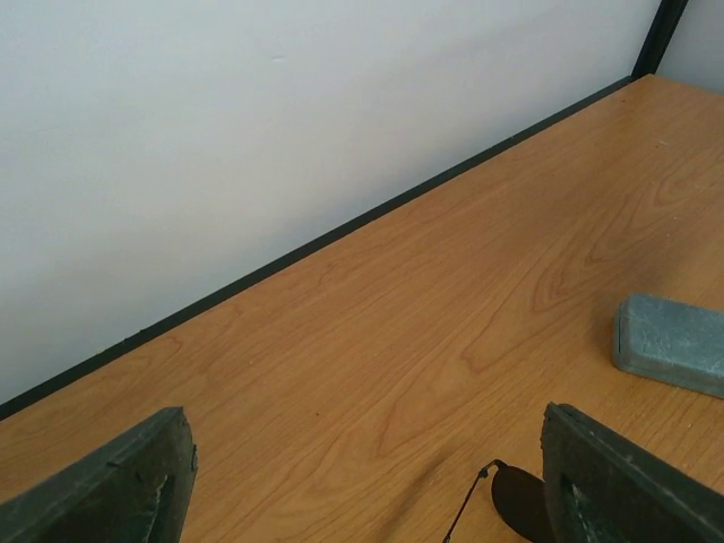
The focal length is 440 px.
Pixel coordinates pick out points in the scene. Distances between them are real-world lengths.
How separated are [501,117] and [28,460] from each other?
64.0 cm

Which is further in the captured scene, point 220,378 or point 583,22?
point 583,22

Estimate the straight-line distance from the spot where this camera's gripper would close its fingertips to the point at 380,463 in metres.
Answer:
0.246

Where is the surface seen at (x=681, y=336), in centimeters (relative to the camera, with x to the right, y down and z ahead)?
(25.4, 5.0, 34.4)

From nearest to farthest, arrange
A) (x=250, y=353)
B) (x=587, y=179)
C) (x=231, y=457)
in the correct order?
(x=231, y=457) < (x=250, y=353) < (x=587, y=179)

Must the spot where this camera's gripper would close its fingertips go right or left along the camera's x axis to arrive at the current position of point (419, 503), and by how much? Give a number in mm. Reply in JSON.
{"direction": "right", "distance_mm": 40}

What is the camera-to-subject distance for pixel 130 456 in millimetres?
72

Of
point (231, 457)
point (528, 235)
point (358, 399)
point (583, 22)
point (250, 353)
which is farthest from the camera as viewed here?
point (583, 22)

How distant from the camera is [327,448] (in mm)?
327

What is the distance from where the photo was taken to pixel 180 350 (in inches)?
15.43

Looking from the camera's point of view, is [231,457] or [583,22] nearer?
[231,457]

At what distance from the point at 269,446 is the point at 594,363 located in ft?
0.895

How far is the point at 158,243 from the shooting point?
38.4cm

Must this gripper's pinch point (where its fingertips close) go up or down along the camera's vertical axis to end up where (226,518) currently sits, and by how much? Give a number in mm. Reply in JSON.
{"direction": "down", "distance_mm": 131}

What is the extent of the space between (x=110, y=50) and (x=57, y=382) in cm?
28.1

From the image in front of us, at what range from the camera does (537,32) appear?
56.0cm

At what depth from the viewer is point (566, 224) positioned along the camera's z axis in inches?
19.41

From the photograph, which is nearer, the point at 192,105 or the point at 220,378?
the point at 192,105

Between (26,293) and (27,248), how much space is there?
0.040 m

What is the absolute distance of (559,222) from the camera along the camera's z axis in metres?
0.497

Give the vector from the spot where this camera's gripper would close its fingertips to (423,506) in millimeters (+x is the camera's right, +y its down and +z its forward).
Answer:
(43, 123, 202)

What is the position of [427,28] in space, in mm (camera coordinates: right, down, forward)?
(69, -245, 441)

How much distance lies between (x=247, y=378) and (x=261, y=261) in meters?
0.147

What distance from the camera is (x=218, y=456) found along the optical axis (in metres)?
0.326

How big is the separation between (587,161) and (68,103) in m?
0.575

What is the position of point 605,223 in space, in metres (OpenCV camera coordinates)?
(0.277, -0.055, 0.492)

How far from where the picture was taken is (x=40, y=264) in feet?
1.081
